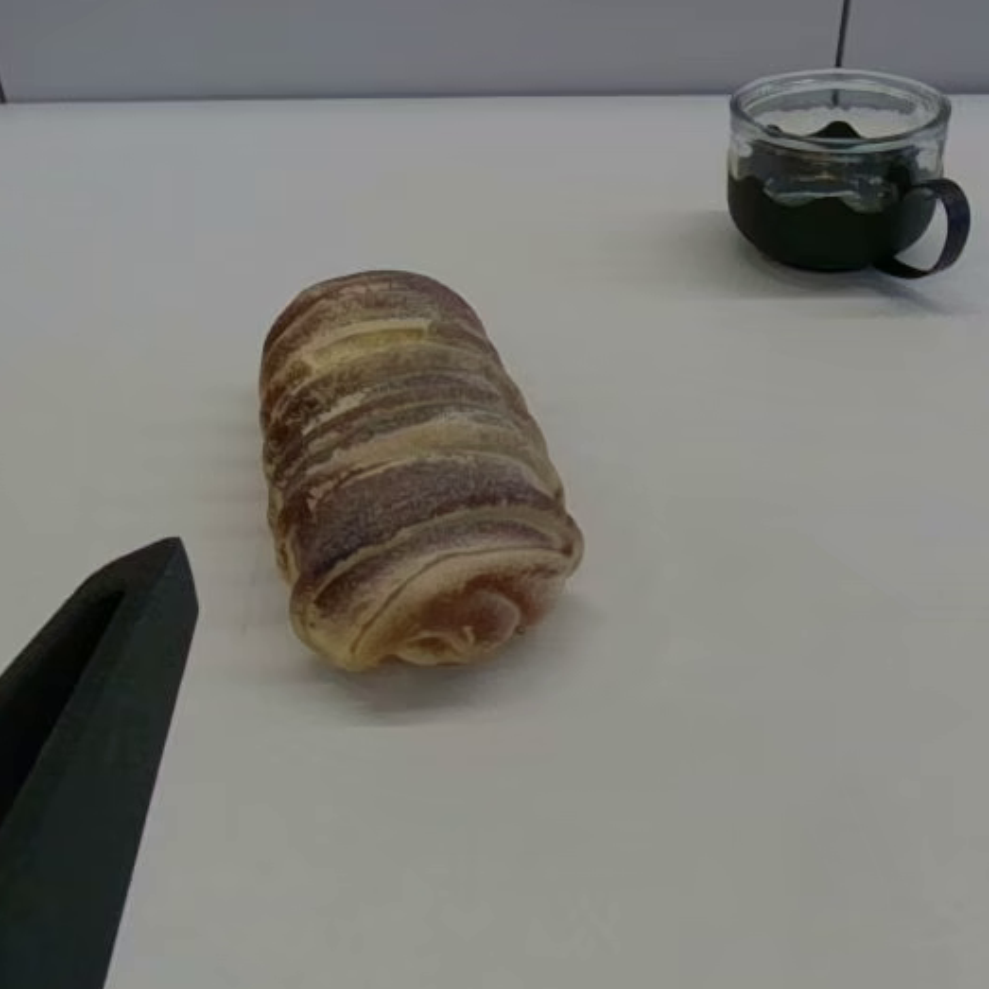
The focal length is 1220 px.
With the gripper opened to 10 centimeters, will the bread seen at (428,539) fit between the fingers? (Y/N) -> Y.
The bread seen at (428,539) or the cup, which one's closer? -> bread
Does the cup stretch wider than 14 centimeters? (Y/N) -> N.
